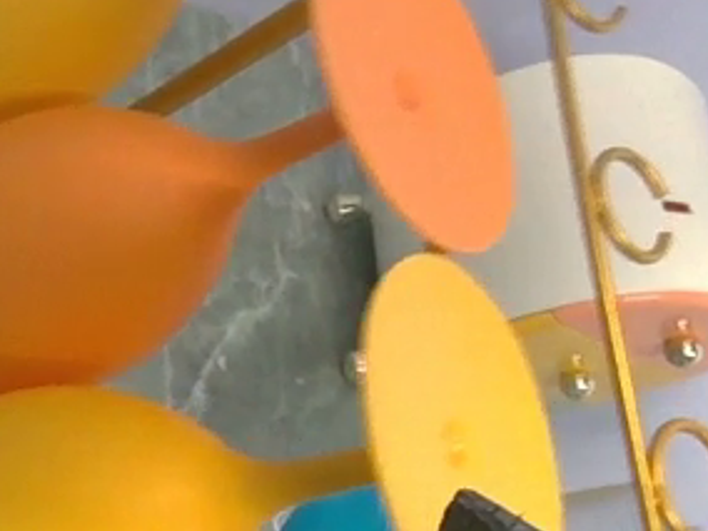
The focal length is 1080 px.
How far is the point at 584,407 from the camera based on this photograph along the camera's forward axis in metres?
0.96

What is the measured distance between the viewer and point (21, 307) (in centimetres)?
26.3

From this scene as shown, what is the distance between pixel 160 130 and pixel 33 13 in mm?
52

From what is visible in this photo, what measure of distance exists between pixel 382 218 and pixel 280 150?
0.53 meters

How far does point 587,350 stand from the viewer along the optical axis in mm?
721

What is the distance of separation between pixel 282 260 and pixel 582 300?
0.21m

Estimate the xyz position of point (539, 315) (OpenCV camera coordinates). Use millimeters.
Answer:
(108, 31, 666)

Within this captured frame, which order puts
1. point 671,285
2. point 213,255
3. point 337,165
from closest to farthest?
point 213,255
point 671,285
point 337,165

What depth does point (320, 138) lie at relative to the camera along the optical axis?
9.76 inches

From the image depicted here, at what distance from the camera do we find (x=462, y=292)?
22.4cm

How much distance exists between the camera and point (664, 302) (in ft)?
2.17

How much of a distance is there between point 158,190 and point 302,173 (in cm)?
55.3

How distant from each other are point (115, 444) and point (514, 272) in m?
0.47

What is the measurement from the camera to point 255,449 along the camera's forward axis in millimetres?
671

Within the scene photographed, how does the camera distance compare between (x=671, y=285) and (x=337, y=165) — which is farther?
(x=337, y=165)

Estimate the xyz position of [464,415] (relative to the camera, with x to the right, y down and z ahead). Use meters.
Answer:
(0.021, 0.029, 0.212)

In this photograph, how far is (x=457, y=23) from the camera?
10.29 inches

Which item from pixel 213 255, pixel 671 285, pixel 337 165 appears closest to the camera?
pixel 213 255

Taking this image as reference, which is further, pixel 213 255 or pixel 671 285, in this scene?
pixel 671 285

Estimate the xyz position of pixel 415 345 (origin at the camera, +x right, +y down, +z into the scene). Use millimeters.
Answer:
(11, 15, 202)

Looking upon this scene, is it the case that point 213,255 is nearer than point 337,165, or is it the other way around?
point 213,255

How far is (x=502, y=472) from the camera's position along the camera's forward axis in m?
0.22

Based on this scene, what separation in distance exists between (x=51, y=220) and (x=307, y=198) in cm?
55.0
